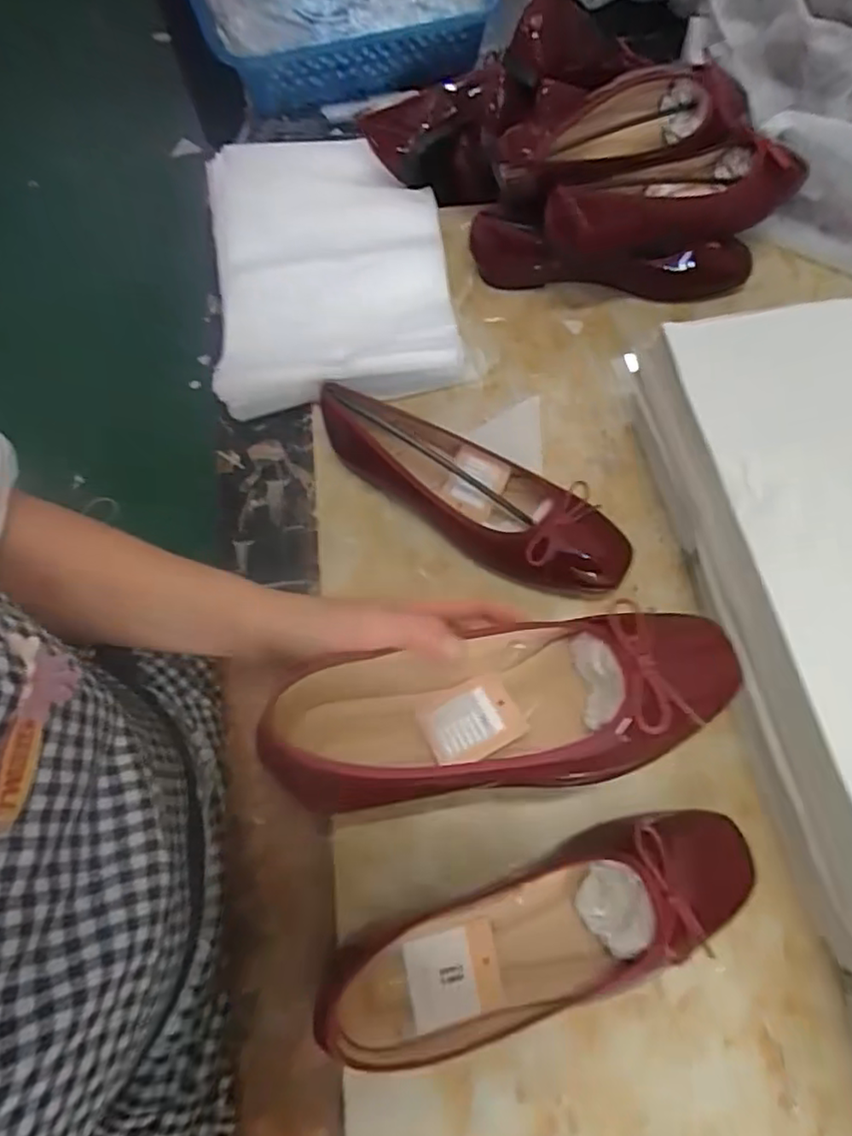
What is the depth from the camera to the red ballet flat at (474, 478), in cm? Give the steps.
Edges: (323, 424), (624, 579)
True size parallel to the image plane ≈ 25.8 cm
Size in pixels = √((624 - 323)² + (579 - 424)²) = 339 px
Focal length ≈ 640 px
Depth = focal length × true size / size in pixels = 640 × 25.8 / 339 = 48.7 cm
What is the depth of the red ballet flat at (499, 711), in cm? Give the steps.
Edges: (255, 738), (740, 683)
True size parallel to the image plane ≈ 25.9 cm
Size in pixels = √((740 - 255)² + (738 - 683)²) = 488 px
Depth = focal length × true size / size in pixels = 640 × 25.9 / 488 = 34.0 cm
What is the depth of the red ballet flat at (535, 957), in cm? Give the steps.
Edges: (317, 1044), (748, 845)
True size parallel to the image plane ≈ 27.2 cm
Size in pixels = √((748 - 317)² + (1044 - 845)²) = 475 px
Depth = focal length × true size / size in pixels = 640 × 27.2 / 475 = 36.6 cm
